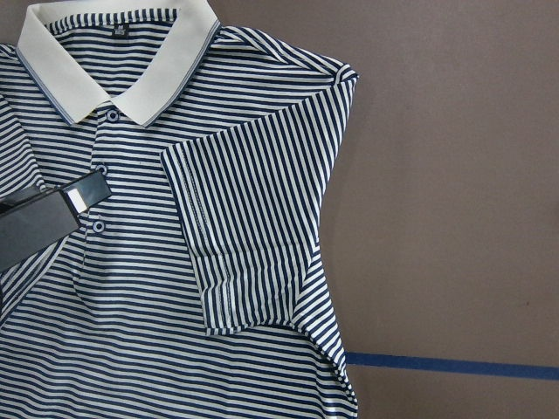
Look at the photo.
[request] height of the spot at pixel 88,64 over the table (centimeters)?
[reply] 0.0 cm
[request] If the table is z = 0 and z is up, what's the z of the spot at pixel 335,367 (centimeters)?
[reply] 1.5 cm
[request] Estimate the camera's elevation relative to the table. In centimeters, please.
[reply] 33.6 cm
